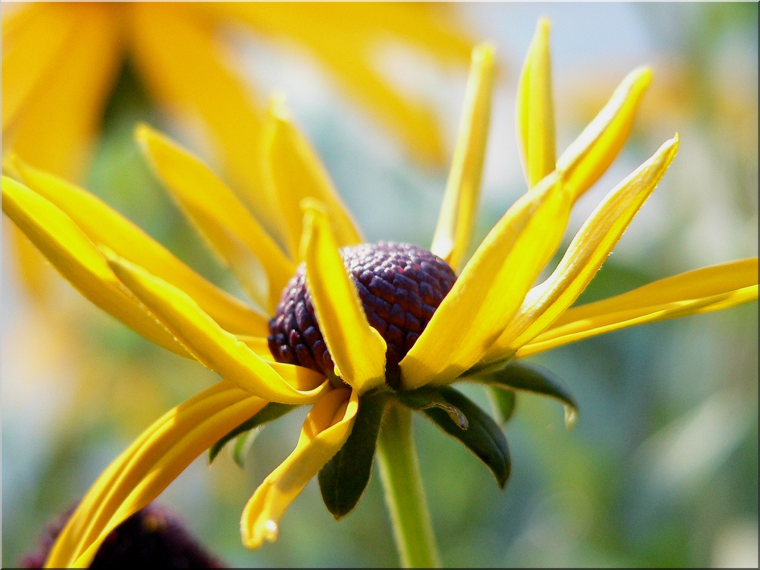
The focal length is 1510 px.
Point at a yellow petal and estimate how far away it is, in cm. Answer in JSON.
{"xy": [138, 247], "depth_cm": 12.5}
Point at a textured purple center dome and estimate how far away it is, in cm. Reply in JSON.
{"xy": [382, 299], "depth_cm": 11.7}
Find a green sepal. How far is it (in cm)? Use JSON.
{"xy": [353, 459], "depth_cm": 10.5}
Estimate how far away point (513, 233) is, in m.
0.098
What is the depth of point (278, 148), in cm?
14.1
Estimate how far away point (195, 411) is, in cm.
11.0
